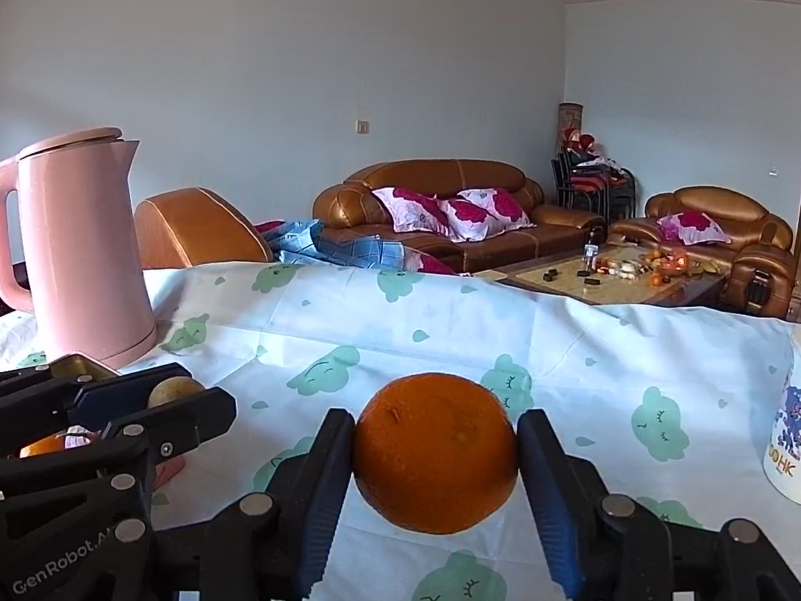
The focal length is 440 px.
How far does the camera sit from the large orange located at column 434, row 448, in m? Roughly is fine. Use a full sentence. From where the picture was taken, the large orange located at column 434, row 448 is about 0.10m away.
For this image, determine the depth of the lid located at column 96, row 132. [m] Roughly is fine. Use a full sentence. The depth of the lid located at column 96, row 132 is 0.29m.
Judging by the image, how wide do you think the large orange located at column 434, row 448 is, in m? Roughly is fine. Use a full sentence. Edge to edge, the large orange located at column 434, row 448 spans 0.04m.
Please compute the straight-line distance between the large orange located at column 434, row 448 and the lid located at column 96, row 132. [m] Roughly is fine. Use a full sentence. A straight line from the large orange located at column 434, row 448 to the lid located at column 96, row 132 would be 0.41m long.
